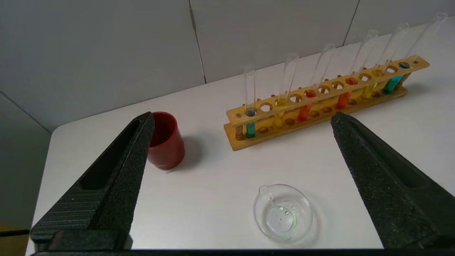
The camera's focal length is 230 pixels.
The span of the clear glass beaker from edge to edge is 97mm.
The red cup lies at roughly 404mm from the camera.
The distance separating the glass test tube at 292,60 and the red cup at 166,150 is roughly 255mm.
